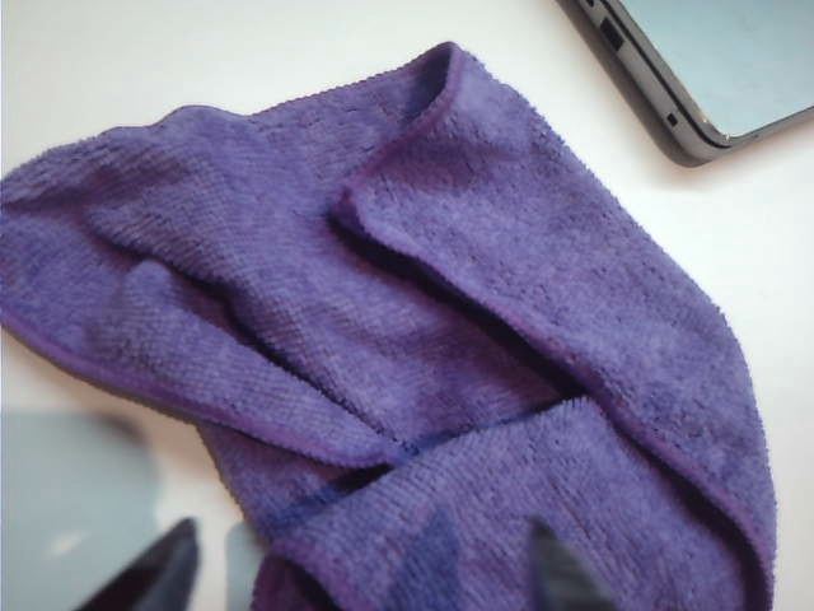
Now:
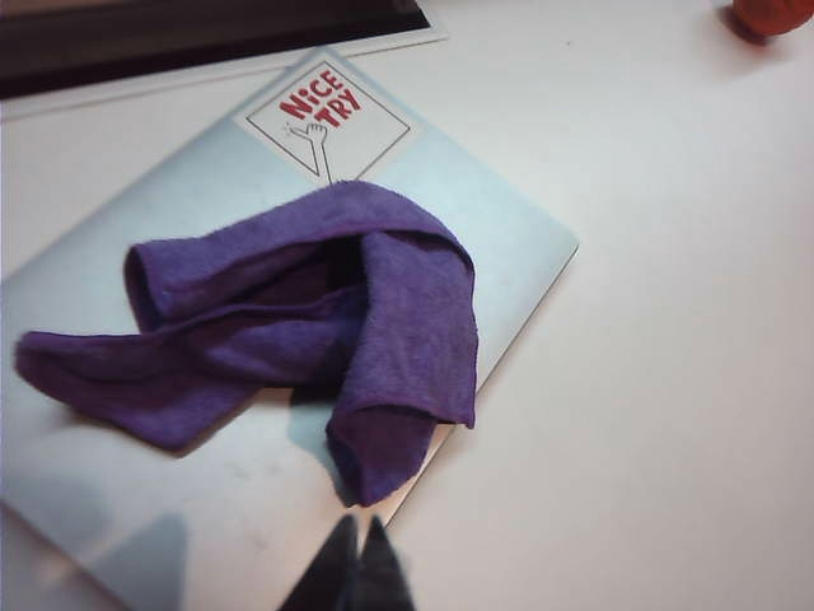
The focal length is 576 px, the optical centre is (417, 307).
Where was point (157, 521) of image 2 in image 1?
out of view
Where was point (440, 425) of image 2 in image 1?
out of view
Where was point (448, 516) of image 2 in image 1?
out of view
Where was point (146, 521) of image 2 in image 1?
out of view
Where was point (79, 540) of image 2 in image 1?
out of view
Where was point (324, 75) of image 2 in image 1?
out of view
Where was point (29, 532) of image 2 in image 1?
out of view
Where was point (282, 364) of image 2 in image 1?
out of view
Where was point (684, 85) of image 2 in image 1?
out of view
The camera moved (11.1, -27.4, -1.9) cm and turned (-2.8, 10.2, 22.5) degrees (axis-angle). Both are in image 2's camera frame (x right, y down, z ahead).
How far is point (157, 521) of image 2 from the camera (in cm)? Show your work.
Match in image 1: out of view, so can't triangulate
Depth by eye ≈ 26.6 cm
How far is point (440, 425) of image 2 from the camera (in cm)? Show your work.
Match in image 1: out of view, so can't triangulate
Depth by eye ≈ 32.5 cm
